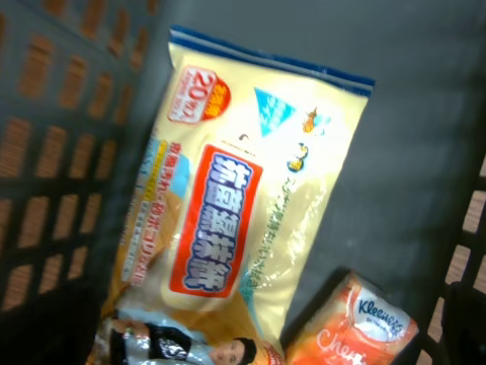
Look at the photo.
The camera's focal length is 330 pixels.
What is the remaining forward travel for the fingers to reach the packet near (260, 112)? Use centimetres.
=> Around 13.6 centimetres
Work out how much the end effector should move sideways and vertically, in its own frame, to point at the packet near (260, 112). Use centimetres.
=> 0.2 centimetres left; 2.1 centimetres up
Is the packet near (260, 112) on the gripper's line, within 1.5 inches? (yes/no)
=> Yes
